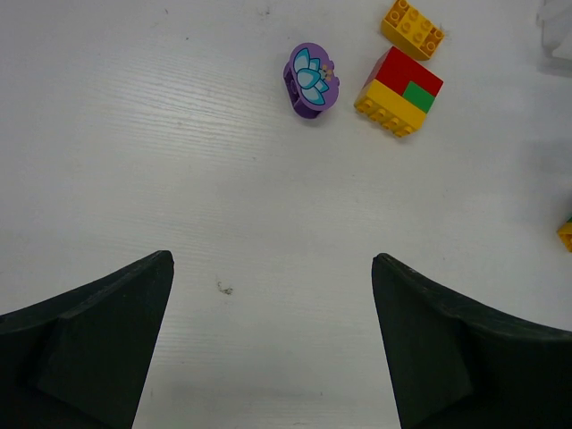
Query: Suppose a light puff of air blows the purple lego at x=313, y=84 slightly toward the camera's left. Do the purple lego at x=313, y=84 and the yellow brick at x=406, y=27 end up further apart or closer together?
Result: further apart
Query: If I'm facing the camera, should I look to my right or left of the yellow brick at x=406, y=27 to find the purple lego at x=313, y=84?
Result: right
